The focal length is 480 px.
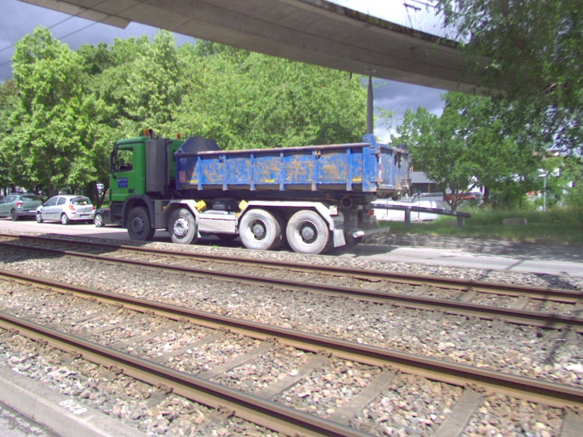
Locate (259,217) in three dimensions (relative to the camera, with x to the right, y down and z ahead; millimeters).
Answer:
(-817, -23, 12158)

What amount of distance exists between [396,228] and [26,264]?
26.8 feet

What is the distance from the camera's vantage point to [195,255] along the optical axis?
10734mm

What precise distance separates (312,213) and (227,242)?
2997mm

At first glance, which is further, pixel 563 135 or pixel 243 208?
pixel 563 135

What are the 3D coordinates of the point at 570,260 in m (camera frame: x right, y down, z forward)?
(5.79, 0.83, 11.16)

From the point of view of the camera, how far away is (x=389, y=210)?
39.4 ft

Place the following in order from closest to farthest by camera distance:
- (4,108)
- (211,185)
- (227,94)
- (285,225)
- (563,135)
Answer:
(285,225)
(211,185)
(563,135)
(227,94)
(4,108)

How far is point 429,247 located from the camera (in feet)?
45.9

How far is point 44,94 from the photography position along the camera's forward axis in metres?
28.0

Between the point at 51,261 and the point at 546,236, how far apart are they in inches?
529

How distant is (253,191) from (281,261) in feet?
12.0

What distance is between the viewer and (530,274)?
25.9 feet

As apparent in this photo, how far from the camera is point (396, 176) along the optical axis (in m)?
10.3

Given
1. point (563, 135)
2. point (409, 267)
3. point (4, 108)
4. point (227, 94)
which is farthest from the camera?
point (4, 108)

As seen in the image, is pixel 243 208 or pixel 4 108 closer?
pixel 243 208

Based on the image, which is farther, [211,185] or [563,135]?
[563,135]

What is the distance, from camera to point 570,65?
49.6ft

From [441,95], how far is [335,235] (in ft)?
159

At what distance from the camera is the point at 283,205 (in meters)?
12.4

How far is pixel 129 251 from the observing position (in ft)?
38.8

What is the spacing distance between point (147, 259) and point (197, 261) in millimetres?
1392

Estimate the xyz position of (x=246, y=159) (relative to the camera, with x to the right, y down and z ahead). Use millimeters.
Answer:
(-1113, -1420, 11943)
